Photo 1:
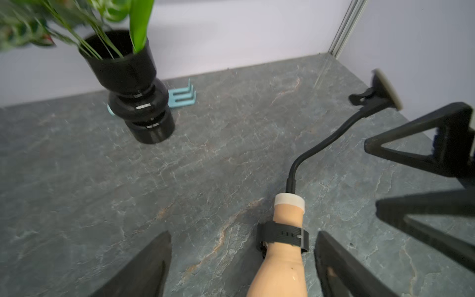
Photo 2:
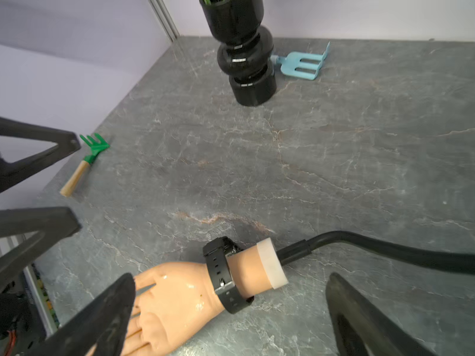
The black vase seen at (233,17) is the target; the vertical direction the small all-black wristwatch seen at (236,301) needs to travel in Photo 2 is up.
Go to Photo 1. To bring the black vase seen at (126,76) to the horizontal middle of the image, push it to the right.
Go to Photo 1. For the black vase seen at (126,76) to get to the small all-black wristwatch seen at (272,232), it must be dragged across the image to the right.
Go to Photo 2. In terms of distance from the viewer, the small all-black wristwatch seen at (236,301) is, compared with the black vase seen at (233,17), closer.
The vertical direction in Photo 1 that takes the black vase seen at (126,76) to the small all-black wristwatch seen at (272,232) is down.
